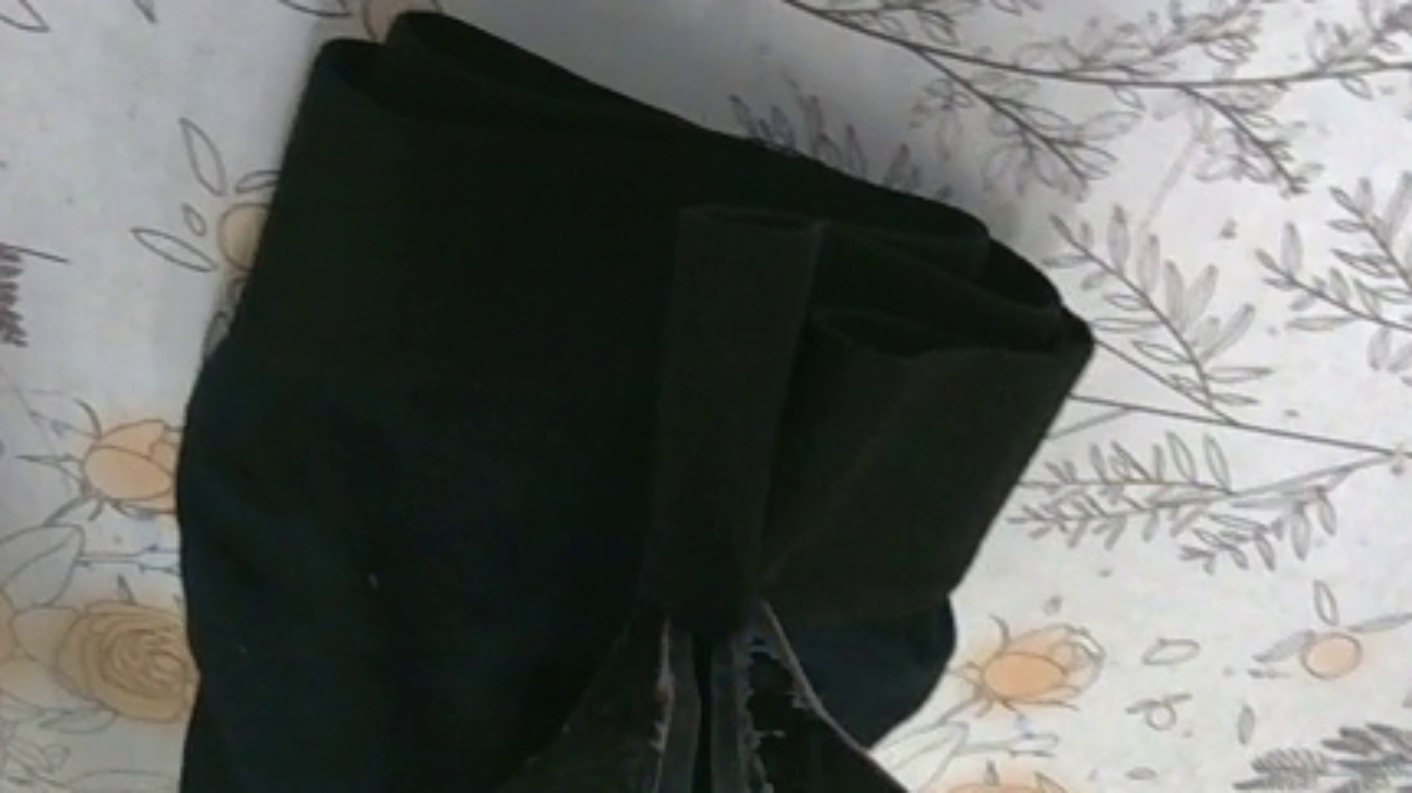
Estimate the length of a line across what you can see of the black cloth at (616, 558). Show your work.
Real span ≈ 11.9 cm
Opposite edges: (195, 399), (934, 678)
Span in the image = sqrt((934 - 195)^2 + (678 - 399)^2) = 790 px
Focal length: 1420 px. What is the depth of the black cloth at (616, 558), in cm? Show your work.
Depth = focal length * real span / span in the image = 1420 * 11.9 / 790 = 21.4 cm
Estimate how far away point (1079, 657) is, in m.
0.227
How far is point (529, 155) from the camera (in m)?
0.180
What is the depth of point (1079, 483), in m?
0.208
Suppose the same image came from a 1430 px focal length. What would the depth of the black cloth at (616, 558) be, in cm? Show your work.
Depth = focal length * real span / span in the image = 1430 * 11.9 / 790 = 21.5 cm
